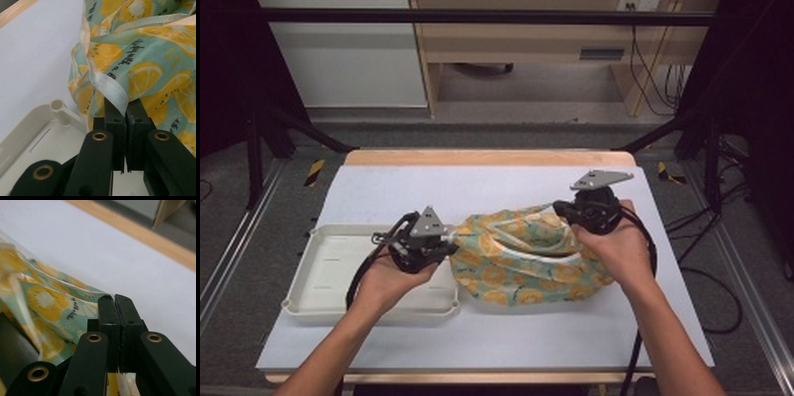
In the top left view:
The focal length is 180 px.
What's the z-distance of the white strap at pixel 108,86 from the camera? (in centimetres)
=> 9.5
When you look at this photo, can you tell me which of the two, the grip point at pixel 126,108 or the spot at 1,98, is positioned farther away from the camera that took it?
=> spot at 1,98
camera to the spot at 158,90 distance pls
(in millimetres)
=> 112
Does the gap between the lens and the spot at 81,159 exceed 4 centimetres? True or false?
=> True.
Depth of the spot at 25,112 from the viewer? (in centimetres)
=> 30.8
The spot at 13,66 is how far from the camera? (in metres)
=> 0.377
